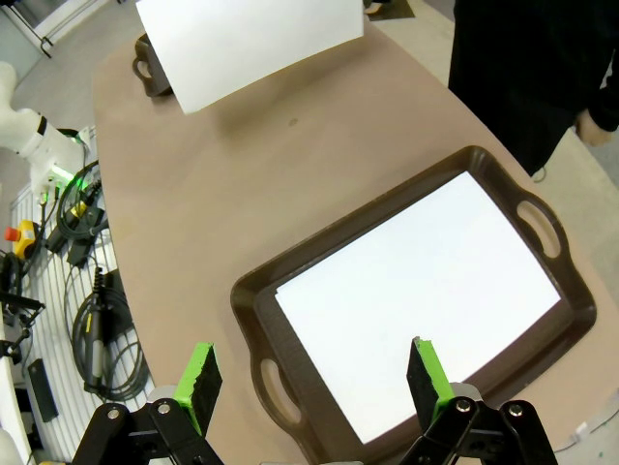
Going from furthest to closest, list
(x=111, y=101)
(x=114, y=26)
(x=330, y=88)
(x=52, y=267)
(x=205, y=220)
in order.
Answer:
1. (x=114, y=26)
2. (x=52, y=267)
3. (x=111, y=101)
4. (x=330, y=88)
5. (x=205, y=220)

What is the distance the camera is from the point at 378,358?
0.381m

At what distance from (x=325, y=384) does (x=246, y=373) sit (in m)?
0.102

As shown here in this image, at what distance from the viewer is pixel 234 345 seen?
0.428 metres

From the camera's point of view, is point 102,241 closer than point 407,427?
No

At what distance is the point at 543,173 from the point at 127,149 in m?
1.503

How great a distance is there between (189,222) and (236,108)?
8.41 inches

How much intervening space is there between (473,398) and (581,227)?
1.499 m

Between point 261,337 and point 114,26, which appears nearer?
point 261,337

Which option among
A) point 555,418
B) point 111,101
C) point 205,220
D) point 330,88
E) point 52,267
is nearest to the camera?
point 555,418

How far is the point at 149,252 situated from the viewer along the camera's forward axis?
0.501 meters

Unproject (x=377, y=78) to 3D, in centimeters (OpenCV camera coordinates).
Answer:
(10.9, -26.8, 52.5)

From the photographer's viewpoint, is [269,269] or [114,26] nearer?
[269,269]

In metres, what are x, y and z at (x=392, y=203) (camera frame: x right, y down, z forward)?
(0.101, -0.048, 0.427)

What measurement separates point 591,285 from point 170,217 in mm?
614

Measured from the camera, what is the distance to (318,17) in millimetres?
416

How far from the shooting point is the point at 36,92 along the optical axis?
2613 mm

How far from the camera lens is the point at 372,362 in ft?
1.251

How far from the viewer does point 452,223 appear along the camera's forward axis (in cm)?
41.6

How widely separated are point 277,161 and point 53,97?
10.799ft

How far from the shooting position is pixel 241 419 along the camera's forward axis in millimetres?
394

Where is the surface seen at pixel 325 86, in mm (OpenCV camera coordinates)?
(23, -257, 539)

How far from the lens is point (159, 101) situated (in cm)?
61.7
